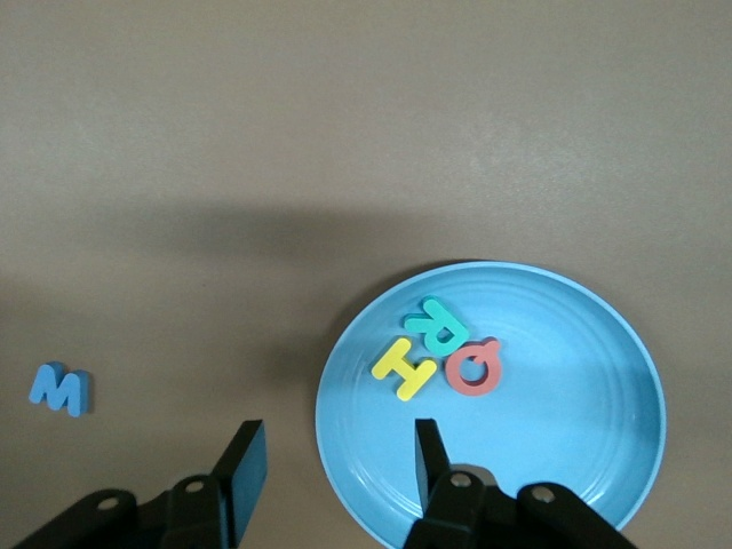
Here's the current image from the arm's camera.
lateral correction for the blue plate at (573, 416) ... right
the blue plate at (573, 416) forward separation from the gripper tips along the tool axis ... 9.7 cm
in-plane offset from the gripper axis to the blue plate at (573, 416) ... right by 13.5 cm; down by 3.7 cm
